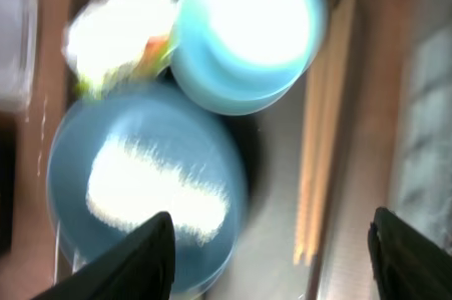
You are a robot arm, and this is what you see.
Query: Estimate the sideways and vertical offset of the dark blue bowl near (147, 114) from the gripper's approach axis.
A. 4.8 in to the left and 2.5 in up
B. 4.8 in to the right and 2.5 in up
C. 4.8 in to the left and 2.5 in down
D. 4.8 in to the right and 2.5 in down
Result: C
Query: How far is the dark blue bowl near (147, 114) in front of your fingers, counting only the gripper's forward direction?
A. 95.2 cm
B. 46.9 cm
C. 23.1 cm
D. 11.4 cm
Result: C
